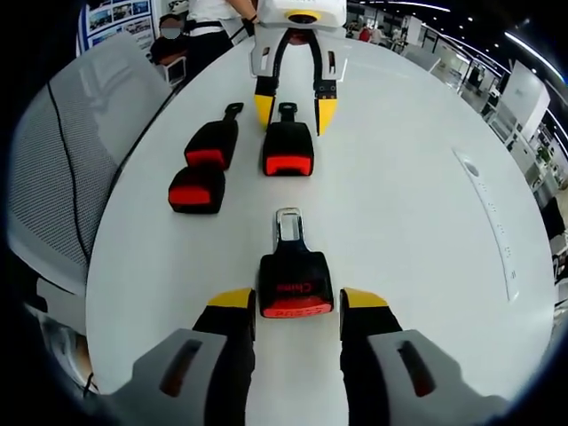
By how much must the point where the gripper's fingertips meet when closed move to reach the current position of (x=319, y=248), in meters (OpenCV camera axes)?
(0.022, -0.031, 0.032)

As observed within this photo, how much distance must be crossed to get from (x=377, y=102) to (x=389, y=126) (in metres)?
0.088

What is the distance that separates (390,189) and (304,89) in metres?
0.257

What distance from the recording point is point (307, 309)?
0.357ft

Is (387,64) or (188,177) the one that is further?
(387,64)

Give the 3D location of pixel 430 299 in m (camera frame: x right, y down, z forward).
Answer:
(0.137, 0.085, 0.129)

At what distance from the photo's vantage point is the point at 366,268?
0.148 metres

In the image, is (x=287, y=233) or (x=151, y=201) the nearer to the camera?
(x=287, y=233)

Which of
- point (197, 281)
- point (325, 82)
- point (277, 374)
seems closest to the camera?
point (277, 374)

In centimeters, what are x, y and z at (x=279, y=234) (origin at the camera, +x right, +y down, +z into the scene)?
(-0.8, 1.8, 14.6)

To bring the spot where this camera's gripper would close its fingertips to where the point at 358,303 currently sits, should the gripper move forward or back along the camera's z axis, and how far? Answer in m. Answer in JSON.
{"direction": "back", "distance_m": 0.038}

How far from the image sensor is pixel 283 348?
0.375ft

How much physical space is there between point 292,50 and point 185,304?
0.818 m

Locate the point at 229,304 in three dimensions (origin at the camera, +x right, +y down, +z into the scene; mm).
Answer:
(-31, 48, 86)

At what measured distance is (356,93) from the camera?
31.4 centimetres

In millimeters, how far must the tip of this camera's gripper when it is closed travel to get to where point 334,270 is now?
42

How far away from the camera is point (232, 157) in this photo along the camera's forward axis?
0.661 feet

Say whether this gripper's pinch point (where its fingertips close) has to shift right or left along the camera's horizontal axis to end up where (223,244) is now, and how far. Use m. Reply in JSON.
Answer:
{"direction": "left", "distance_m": 0.062}

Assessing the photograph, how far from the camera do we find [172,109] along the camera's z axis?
0.290 meters

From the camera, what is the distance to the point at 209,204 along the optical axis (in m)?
0.155

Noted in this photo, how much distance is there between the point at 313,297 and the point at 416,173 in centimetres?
21.5

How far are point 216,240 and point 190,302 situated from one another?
6.0 centimetres

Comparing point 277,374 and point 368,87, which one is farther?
point 368,87

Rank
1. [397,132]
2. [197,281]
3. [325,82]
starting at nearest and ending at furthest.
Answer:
1. [197,281]
2. [325,82]
3. [397,132]

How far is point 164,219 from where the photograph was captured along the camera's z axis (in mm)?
166

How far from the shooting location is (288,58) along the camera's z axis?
44.8 cm

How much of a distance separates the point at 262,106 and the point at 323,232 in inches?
5.85
